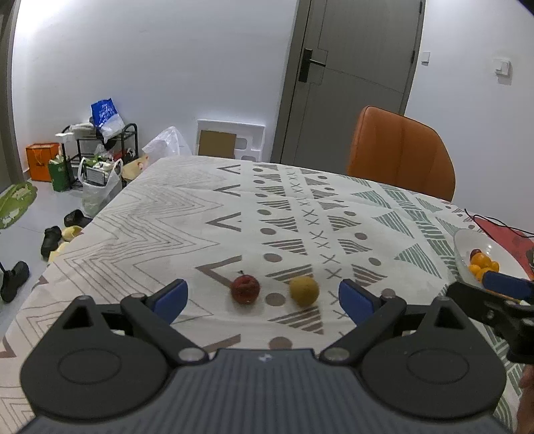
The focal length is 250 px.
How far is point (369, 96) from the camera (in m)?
1.433
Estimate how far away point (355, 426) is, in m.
0.034
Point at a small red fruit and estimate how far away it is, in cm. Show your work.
Location: (245, 286)
Edges: (235, 300), (256, 279)
Span in the image = √((256 − 235)² + (300 − 279)²) = 30 px
True span ≈ 2.6 cm
Depth = focal length × true span ÷ span in the image = 250 × 2.6 ÷ 30 = 21.7 cm
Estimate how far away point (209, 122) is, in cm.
153.1
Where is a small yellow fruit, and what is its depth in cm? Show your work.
Location: (303, 286)
Edges: (289, 292), (318, 289)
Span in the image = √((318 − 289)² + (292 − 289)²) = 29 px
True span ≈ 2.6 cm
Depth = focal length × true span ÷ span in the image = 250 × 2.6 ÷ 29 = 22.4 cm
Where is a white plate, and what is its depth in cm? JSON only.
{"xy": [468, 240], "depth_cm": 31.1}
